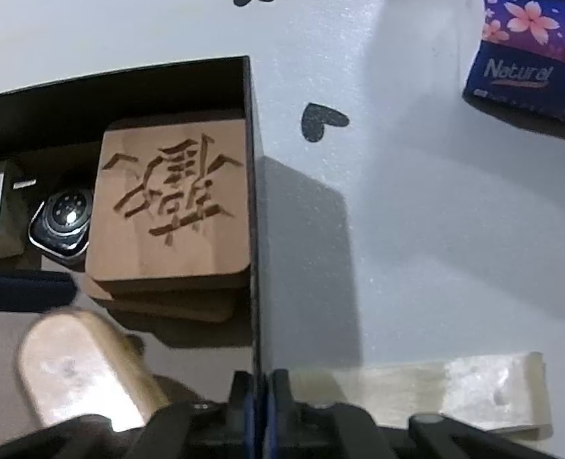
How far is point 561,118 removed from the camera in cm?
24.0

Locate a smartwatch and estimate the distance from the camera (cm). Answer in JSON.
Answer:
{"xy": [62, 220], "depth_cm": 22.1}

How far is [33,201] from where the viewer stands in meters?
0.23

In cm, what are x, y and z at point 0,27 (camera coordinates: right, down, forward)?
(-21.2, -15.7, 31.6)

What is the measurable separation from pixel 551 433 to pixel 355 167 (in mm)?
155

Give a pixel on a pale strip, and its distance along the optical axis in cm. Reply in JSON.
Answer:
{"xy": [455, 384], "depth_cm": 19.0}

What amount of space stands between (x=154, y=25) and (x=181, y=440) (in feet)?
0.93

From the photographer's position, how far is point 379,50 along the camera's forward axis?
0.905 feet

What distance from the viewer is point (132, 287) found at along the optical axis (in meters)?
0.18

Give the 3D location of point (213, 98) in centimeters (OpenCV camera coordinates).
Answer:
(-2.8, -5.5, 20.2)

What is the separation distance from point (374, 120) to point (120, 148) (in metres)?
0.13

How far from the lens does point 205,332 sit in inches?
8.14

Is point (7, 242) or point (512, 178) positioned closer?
point (7, 242)

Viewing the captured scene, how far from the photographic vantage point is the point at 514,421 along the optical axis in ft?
0.57

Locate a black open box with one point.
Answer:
(254, 210)

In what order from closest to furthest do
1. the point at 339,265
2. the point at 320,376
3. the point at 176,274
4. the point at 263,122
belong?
the point at 176,274 → the point at 320,376 → the point at 339,265 → the point at 263,122

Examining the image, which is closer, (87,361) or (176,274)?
(87,361)

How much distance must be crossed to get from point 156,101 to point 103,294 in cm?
8.3

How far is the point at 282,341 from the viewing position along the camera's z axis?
0.21 meters

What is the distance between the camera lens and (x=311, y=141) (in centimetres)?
24.9
